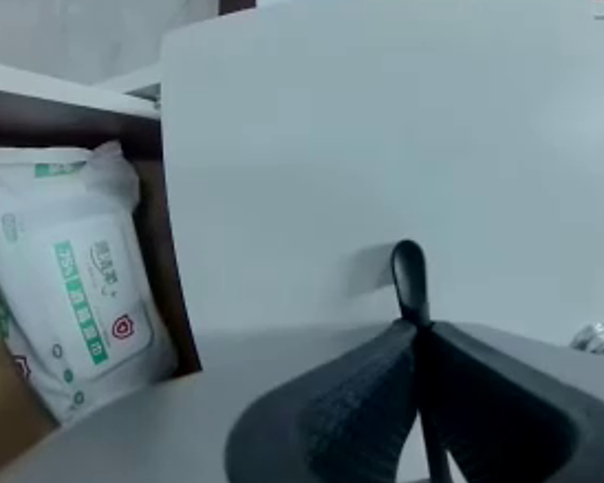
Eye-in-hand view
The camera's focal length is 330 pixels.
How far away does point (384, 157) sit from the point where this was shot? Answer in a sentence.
Relative to the camera, point (384, 157) sits at a depth of 11.0 cm.
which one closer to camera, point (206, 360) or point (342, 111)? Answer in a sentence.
For point (206, 360) versus point (342, 111), closer to the camera is point (342, 111).
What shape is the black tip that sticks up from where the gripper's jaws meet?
A narrow, elongated oval
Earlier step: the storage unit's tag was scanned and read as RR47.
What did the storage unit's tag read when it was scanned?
RR47
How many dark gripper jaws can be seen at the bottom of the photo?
Two
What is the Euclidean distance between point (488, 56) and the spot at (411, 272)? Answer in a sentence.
Between point (488, 56) and the spot at (411, 272), the distance is 8.1 cm.
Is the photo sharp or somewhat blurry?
Somewhat blurry
